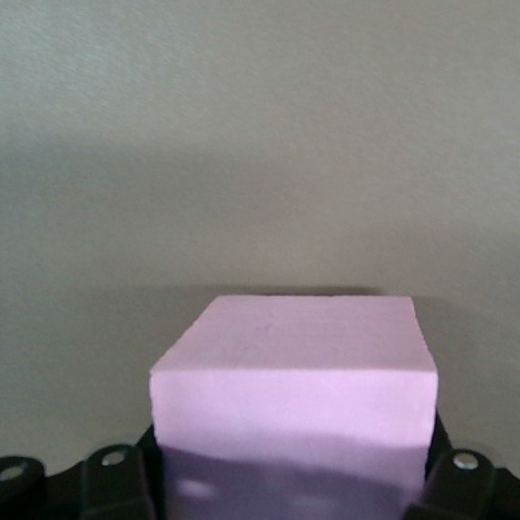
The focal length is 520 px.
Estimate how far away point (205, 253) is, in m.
0.184
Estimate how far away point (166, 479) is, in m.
0.119
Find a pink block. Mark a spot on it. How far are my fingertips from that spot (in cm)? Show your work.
Where the fingertips would meet: at (305, 424), depth: about 16.4 cm
Pink block: at (294, 402), depth: about 11.6 cm
Forward = object depth - fingertip depth = 11.6 - 16.4 = -4.8 cm
Right of the fingertips: about 0.1 cm
Down from the fingertips: about -2.3 cm
Total distance = sqrt(forward^2 + right^2 + down^2) = sqrt((-4.8)^2 + 0.1^2 + (-2.3)^2) = 5.3 cm
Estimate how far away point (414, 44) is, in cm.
17.4
